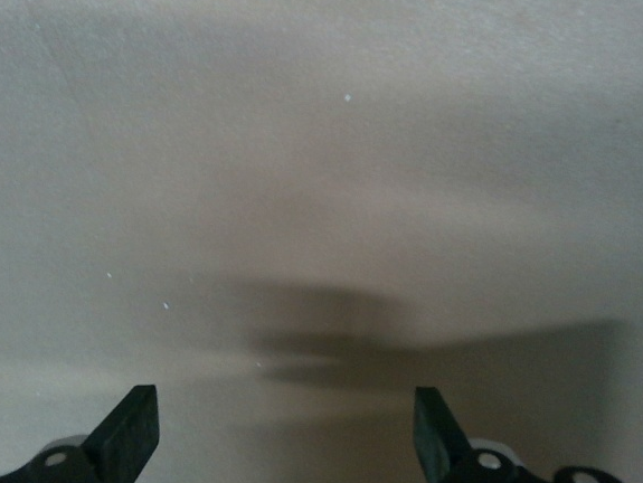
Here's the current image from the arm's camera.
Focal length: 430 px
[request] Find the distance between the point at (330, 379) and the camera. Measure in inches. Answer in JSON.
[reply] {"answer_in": 7.5}
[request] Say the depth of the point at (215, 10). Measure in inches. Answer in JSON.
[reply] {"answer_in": 5.3}
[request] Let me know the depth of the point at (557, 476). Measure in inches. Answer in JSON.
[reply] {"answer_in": 3.8}
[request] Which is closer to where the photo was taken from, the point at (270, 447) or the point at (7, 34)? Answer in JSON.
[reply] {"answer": "point at (7, 34)"}
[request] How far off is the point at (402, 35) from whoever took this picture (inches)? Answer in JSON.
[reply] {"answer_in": 5.3}
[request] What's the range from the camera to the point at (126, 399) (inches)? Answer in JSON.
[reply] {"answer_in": 5.3}
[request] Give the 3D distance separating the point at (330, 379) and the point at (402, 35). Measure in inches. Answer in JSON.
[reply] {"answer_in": 5.5}
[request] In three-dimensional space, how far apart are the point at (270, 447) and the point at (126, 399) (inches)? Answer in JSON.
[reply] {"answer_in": 3.8}
